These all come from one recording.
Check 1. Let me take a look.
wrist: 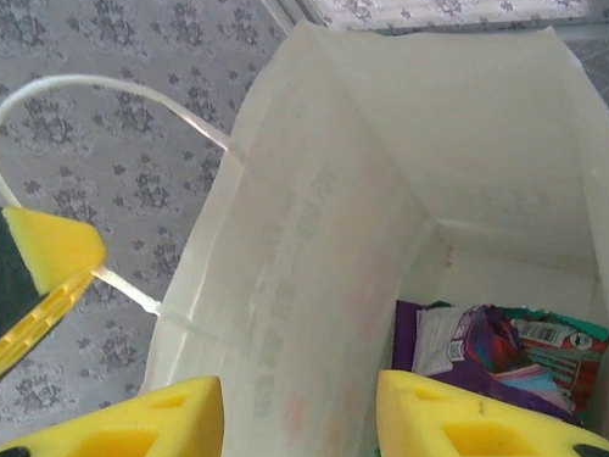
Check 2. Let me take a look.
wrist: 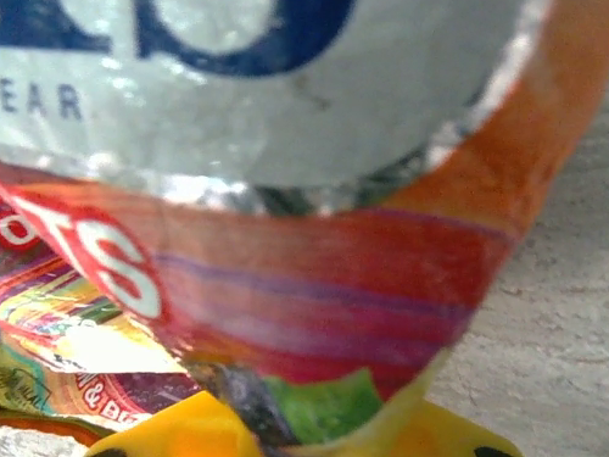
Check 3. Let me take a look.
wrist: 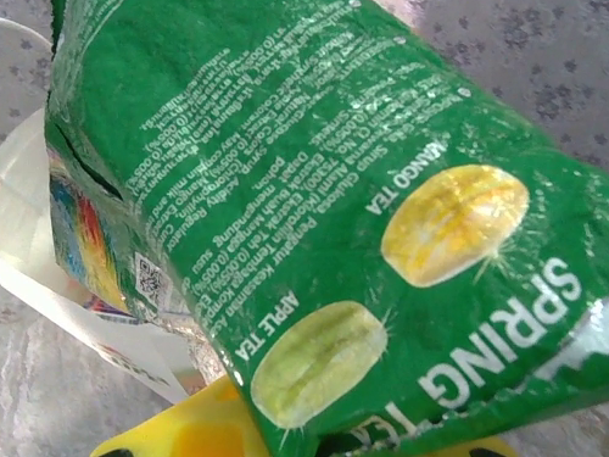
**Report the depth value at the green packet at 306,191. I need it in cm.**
6.6

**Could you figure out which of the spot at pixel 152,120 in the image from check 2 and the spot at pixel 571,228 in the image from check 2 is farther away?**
spot at pixel 571,228 in the image from check 2

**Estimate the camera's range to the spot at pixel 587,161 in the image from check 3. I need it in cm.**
51.5

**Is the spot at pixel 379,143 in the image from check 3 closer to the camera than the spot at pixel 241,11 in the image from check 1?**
yes

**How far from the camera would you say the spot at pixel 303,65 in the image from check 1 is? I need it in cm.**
21.7

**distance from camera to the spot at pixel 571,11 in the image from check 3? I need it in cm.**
42.1

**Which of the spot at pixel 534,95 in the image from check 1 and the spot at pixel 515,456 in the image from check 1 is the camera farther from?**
spot at pixel 534,95 in the image from check 1

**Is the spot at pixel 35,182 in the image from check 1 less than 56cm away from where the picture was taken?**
yes

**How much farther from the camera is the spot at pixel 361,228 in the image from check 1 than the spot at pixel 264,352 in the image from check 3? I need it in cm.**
23.5

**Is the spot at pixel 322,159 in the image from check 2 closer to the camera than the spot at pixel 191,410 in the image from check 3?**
yes

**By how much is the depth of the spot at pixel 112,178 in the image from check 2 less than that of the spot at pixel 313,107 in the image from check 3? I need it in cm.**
2.2

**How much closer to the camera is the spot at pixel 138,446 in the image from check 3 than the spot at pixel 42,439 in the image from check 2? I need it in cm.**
13.7

